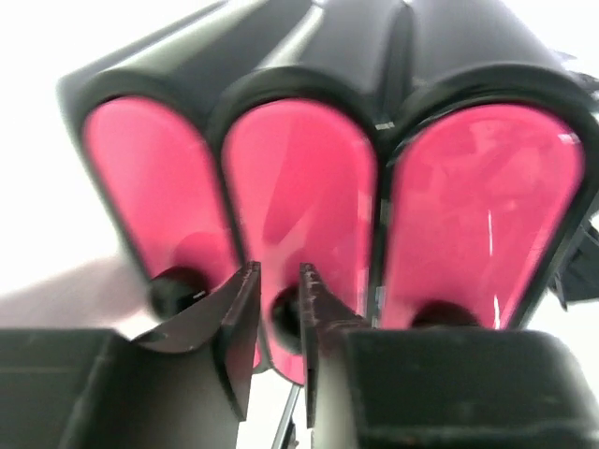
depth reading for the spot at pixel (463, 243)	4.9 in
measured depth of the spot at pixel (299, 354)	6.7 in
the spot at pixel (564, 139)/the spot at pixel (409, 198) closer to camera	The spot at pixel (564, 139)
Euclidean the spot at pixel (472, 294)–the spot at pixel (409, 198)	1.9 in
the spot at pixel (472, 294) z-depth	5.4 in
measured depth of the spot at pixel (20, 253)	5.0 in
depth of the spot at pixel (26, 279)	5.1 in
